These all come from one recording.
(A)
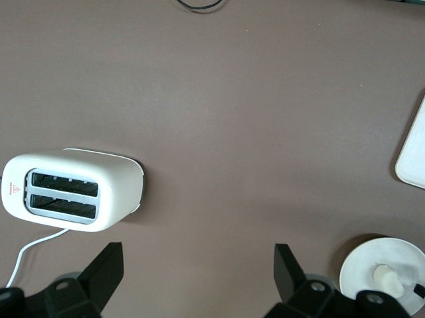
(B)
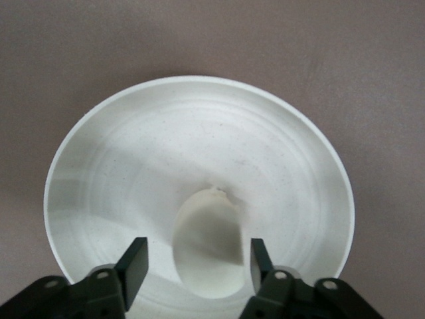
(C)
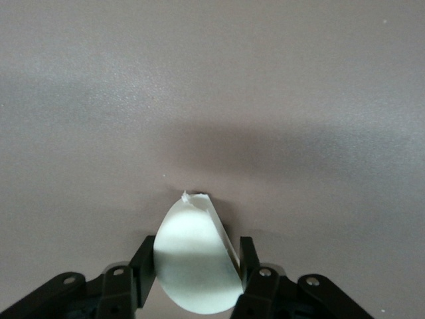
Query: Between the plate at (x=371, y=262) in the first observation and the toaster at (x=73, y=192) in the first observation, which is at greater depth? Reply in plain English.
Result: That would be the plate.
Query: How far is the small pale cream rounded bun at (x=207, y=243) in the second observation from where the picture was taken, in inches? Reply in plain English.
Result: Its depth is about 5.6 in.
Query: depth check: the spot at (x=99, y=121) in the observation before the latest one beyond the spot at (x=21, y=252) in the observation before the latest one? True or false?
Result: False.
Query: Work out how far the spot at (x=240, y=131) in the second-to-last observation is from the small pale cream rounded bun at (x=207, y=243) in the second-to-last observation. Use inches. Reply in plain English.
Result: That's roughly 2.8 in.
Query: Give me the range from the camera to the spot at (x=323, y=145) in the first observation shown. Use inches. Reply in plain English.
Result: Roughly 22.6 in from the viewpoint.
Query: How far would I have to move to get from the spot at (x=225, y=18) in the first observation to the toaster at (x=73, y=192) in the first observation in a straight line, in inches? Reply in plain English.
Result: Looks like 18.9 in.
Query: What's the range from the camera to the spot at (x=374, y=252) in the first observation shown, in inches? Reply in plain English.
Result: Its depth is about 23.0 in.
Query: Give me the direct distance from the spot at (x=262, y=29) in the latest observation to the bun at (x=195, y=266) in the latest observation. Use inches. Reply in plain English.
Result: Roughly 5.4 in in a straight line.
